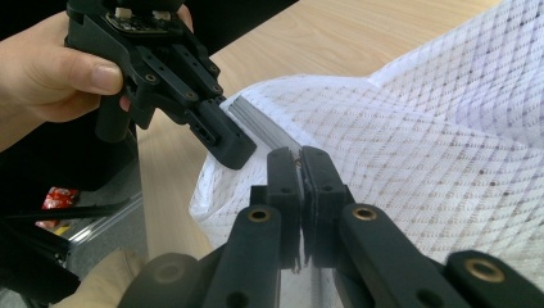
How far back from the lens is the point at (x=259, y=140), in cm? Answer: about 13.4 centimetres
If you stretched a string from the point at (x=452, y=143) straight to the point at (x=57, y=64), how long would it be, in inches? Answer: about 8.7 inches
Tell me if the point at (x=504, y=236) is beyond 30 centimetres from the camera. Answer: no
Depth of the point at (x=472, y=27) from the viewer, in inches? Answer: about 6.9 inches
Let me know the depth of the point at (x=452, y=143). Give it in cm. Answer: about 16.0 centimetres
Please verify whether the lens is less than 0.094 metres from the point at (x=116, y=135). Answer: no
